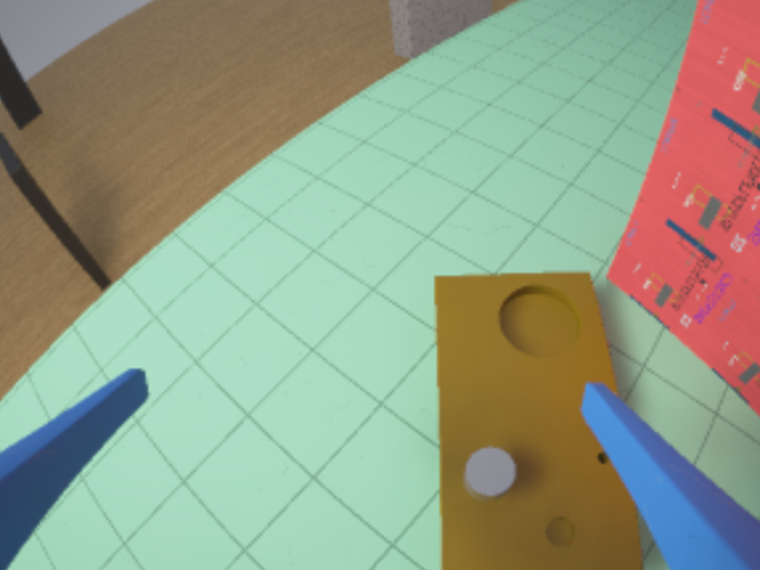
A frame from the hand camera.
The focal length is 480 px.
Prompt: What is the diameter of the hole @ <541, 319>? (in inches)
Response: 1.4

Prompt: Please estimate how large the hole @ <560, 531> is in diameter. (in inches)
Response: 0.4

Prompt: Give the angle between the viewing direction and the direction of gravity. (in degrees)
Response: 37

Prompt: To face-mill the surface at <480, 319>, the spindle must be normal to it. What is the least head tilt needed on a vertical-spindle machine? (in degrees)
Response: 0

